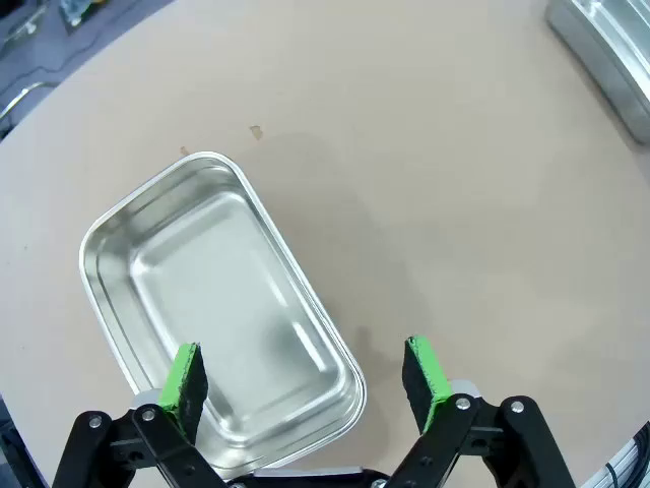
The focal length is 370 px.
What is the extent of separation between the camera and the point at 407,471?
0.239 feet

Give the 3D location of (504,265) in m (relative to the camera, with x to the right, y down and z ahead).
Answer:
(0.135, 0.010, 0.243)

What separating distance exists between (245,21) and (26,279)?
309 mm

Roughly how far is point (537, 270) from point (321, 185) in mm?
173

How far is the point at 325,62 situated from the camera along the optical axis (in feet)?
0.873

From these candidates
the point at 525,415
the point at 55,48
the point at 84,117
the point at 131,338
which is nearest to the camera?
the point at 525,415

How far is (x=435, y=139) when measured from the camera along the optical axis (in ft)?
0.834

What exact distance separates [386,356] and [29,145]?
388mm

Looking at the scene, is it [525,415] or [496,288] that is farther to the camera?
[496,288]

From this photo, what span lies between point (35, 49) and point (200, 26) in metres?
2.012

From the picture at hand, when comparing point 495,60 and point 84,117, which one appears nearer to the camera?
point 495,60

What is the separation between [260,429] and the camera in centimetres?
24.5

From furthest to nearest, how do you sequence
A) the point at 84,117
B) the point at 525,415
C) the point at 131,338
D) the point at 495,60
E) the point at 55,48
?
1. the point at 55,48
2. the point at 84,117
3. the point at 495,60
4. the point at 131,338
5. the point at 525,415

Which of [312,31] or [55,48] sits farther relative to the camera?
[55,48]

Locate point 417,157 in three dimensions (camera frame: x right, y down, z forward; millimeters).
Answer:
(73, -68, 254)

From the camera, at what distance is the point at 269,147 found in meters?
0.262

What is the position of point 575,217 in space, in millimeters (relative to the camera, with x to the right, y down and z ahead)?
(205, -28, 242)

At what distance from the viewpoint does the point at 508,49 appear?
25.7 cm

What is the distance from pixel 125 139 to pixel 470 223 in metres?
0.283

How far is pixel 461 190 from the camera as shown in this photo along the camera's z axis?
0.250m

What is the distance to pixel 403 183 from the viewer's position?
0.829 feet

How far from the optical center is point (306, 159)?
259mm

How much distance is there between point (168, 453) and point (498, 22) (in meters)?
0.374
